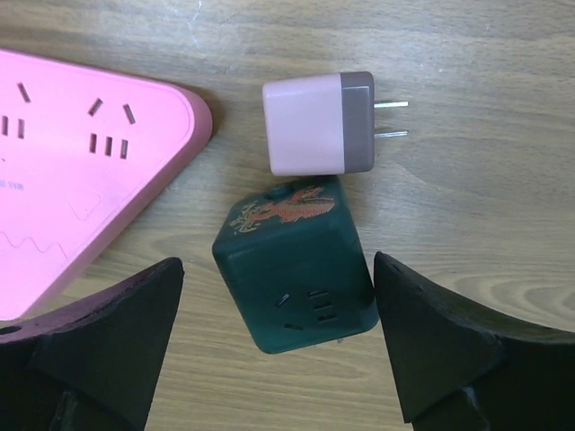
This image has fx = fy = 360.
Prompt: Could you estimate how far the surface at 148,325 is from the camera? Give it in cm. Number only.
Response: 11.6

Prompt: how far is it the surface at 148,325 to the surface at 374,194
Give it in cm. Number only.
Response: 12.3

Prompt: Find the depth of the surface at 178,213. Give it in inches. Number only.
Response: 7.5

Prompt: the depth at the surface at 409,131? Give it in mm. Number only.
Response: 173

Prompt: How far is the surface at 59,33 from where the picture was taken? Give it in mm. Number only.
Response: 157

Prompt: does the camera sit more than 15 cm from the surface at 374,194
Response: yes

